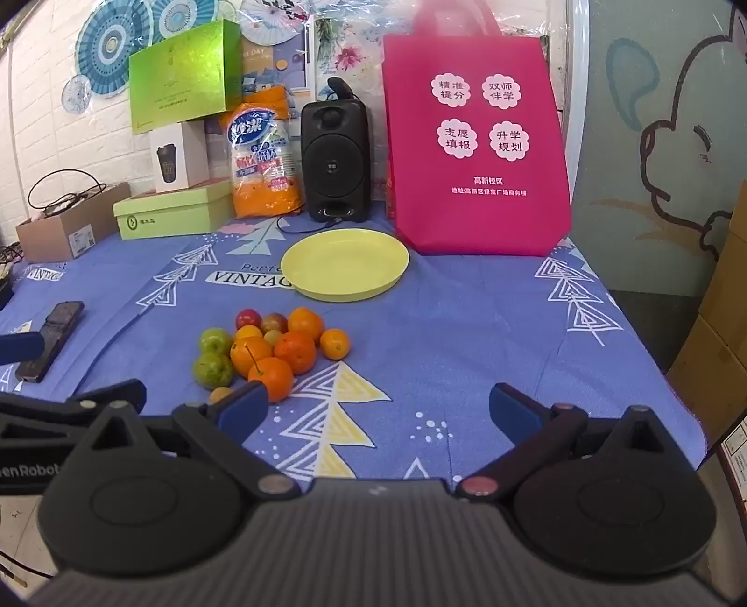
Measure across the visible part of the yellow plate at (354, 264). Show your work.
Real size ≈ 18.3 cm
Edge pixels: (280, 265), (407, 265)
Apparent size = 407 − 280 = 127 px
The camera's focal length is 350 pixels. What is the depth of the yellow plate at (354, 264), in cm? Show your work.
Depth = focal length × real size ÷ apparent size = 350 × 18.3 ÷ 127 = 50.4 cm
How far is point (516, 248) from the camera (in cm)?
52.5
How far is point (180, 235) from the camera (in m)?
0.645
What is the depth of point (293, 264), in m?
0.504
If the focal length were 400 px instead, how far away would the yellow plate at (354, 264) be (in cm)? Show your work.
Depth = focal length × real size ÷ apparent size = 400 × 18.3 ÷ 127 = 57.6 cm
